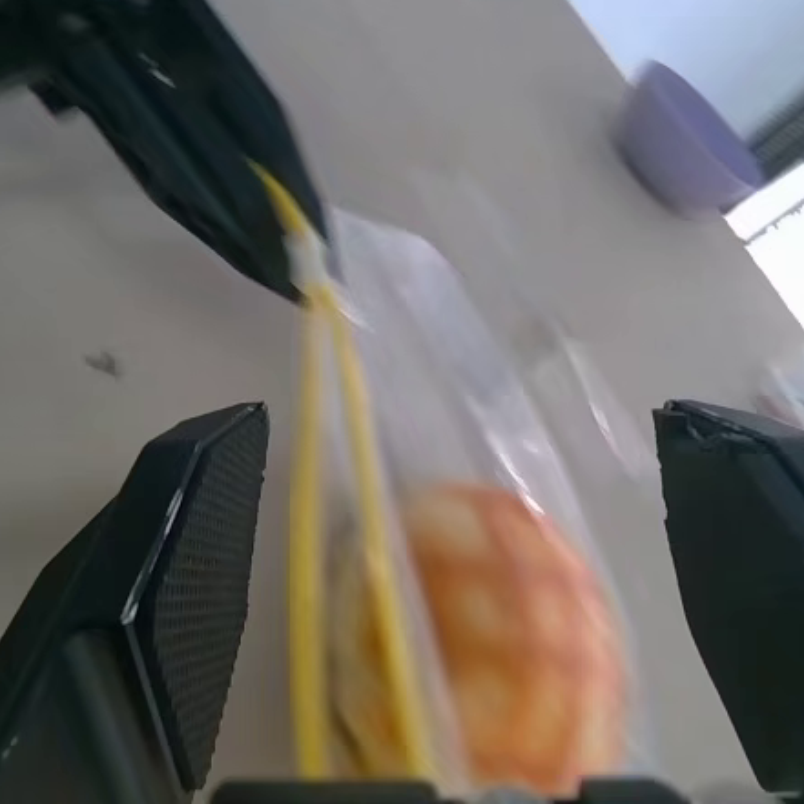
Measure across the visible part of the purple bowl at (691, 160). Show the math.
True span ≈ 11.9 cm
Opposite edges: (629, 90), (730, 204)
Span in pixels = sqrt((730 - 629)^2 + (204 - 90)^2) = 152 px
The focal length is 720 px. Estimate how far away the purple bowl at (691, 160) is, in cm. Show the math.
Distance = focal length * true span / span in pixels = 720 * 11.9 / 152 = 56.4 cm
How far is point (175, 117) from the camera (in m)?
0.16
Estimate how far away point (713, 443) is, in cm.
8.4
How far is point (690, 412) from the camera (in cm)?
9.2
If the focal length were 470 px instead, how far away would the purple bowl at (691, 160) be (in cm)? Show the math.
Distance = focal length * true span / span in pixels = 470 * 11.9 / 152 = 36.8 cm
